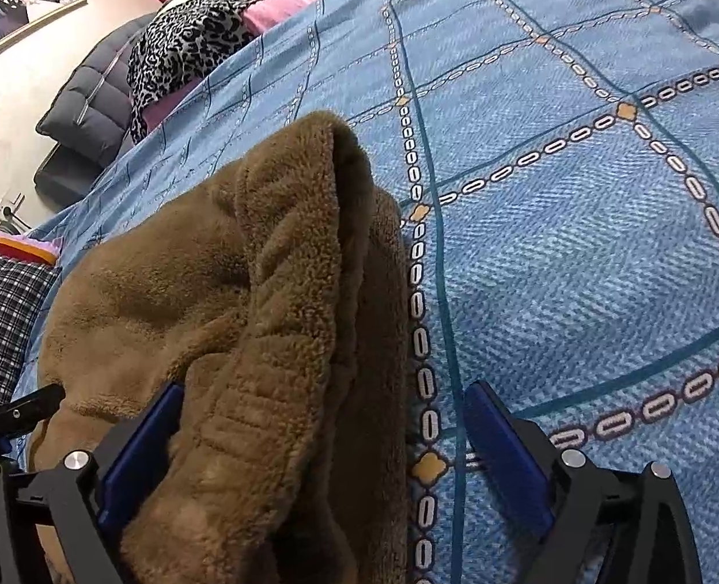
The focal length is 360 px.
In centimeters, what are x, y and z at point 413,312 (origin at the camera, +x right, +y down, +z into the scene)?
(2.2, 0.8, 14.0)

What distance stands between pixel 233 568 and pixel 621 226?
0.513 ft

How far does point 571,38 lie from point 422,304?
0.239 metres

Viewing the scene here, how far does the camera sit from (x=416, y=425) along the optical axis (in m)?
0.118

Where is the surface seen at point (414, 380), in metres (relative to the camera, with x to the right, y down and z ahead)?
(0.021, 0.032, 0.126)

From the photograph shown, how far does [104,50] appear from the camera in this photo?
1212 millimetres

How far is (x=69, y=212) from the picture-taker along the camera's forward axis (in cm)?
85.2

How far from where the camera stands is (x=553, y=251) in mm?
118

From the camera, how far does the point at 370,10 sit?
15.23 inches

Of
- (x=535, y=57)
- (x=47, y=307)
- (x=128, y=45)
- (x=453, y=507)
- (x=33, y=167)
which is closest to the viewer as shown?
(x=453, y=507)

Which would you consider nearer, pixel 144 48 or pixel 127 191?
pixel 127 191

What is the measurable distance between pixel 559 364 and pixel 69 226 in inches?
47.02

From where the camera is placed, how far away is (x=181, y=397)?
9.7 centimetres

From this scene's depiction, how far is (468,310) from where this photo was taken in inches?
4.99

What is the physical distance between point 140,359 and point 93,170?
1.587m

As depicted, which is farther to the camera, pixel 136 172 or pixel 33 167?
pixel 33 167

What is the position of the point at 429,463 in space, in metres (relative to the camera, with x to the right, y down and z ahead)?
(0.025, 0.058, 0.109)

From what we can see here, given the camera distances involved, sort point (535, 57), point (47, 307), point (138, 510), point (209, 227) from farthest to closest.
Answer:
point (47, 307), point (535, 57), point (209, 227), point (138, 510)

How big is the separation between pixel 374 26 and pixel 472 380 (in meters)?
0.446

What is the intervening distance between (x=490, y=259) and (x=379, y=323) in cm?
5.1

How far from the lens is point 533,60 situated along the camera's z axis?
0.189 meters

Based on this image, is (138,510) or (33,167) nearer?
(138,510)

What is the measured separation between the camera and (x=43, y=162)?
99.6cm
